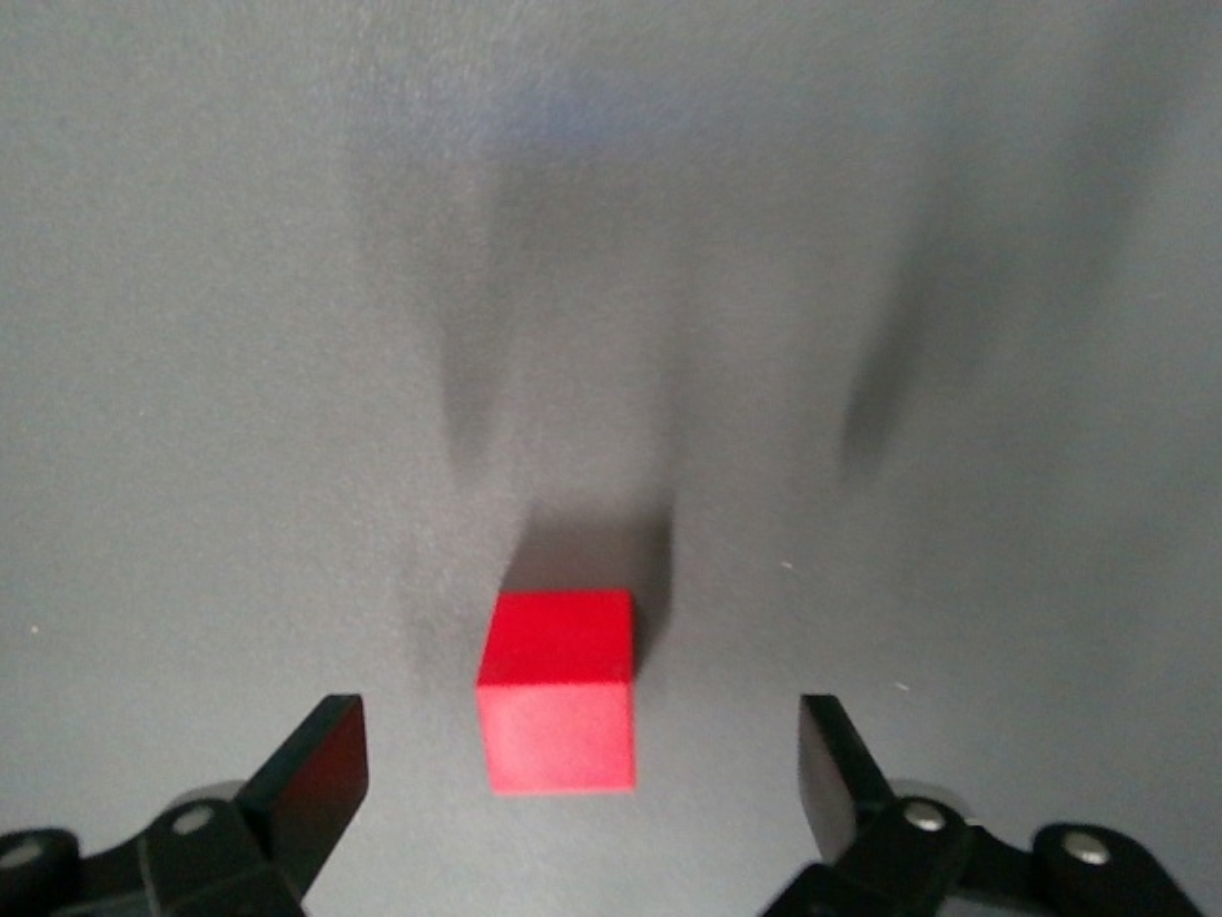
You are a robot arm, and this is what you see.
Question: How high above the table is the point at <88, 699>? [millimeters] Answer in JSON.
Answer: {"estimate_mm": 0}

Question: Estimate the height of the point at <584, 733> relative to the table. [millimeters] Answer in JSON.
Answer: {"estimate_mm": 33}

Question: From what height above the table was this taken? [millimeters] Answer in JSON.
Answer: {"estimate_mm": 157}

